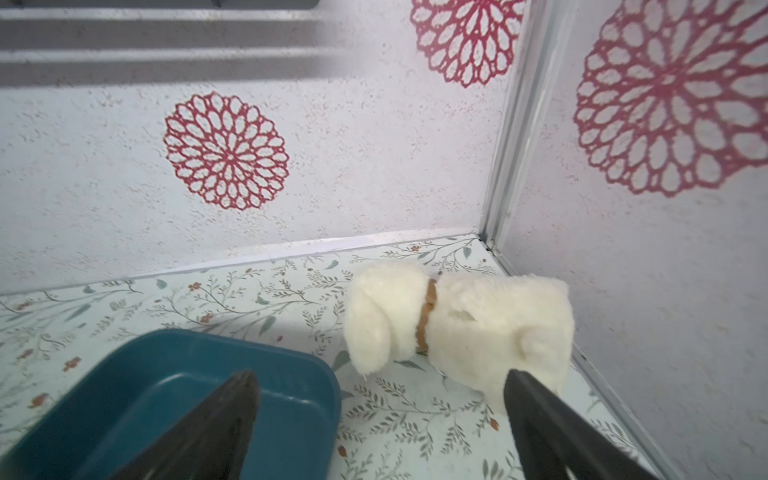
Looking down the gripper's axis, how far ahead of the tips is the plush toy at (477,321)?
It's 116 mm.
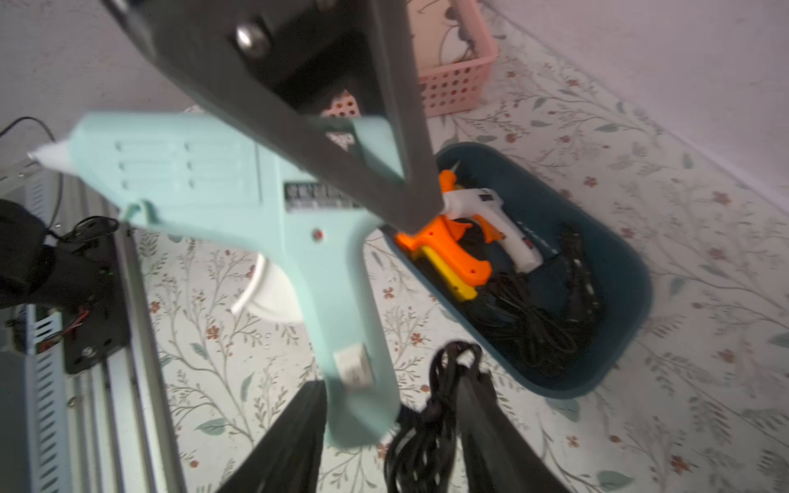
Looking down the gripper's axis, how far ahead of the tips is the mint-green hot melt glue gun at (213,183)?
It's 16 mm.
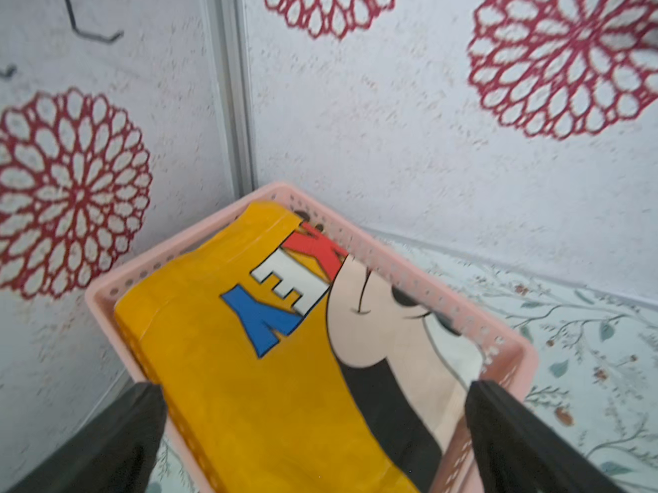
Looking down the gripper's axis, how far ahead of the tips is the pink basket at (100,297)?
It's 186 mm.
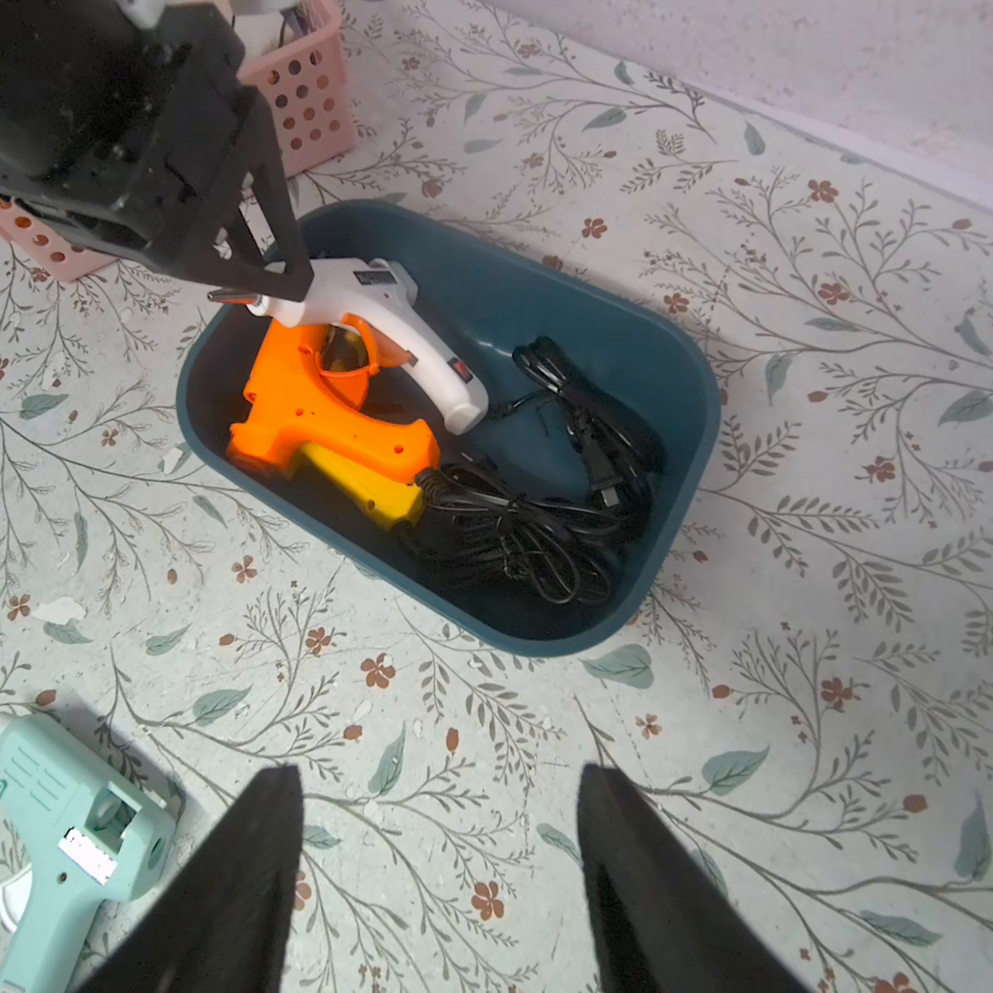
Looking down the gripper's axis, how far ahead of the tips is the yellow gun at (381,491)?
It's 202 mm.
